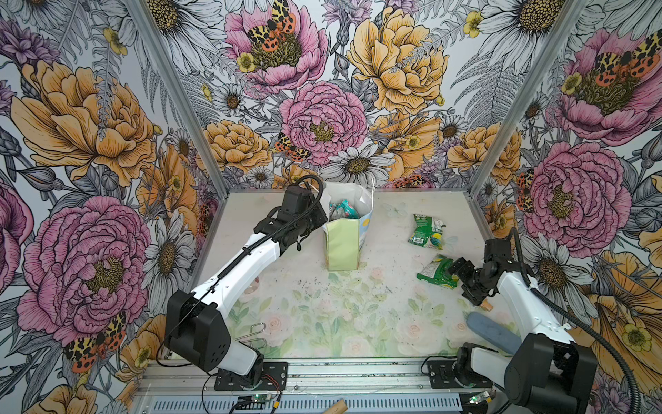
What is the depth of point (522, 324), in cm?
48.0
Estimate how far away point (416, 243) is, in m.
1.028
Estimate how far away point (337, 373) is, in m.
0.769
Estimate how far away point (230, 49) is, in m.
0.823
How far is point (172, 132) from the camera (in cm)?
89.7
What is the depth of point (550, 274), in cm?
83.3
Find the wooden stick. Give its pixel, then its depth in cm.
(340, 407), 69.2 cm
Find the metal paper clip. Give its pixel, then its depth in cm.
(244, 337), 82.8 cm
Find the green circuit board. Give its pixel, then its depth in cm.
(256, 398), 72.0 cm
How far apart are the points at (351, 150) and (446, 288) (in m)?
0.647
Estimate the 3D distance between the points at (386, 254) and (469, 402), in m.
0.503
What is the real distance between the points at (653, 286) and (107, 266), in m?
1.250
